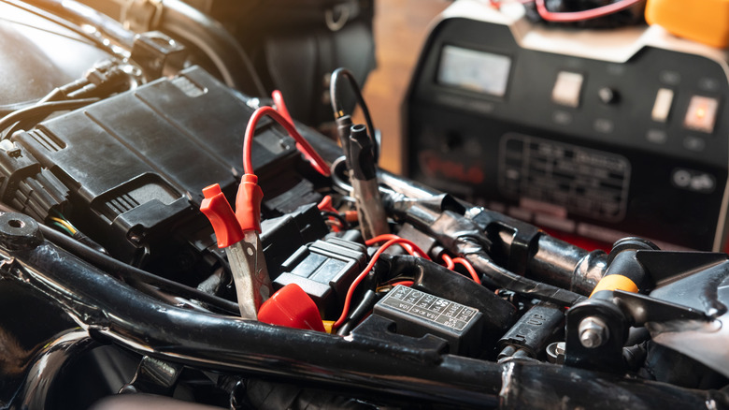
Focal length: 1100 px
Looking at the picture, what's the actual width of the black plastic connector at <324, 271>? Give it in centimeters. 4.6
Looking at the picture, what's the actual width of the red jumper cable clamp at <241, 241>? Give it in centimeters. 2.5
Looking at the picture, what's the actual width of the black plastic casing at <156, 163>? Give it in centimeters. 16.3
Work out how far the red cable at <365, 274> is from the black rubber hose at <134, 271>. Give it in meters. 0.145
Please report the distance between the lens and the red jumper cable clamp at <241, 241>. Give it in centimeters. 65.7
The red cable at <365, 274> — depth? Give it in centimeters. 69.9
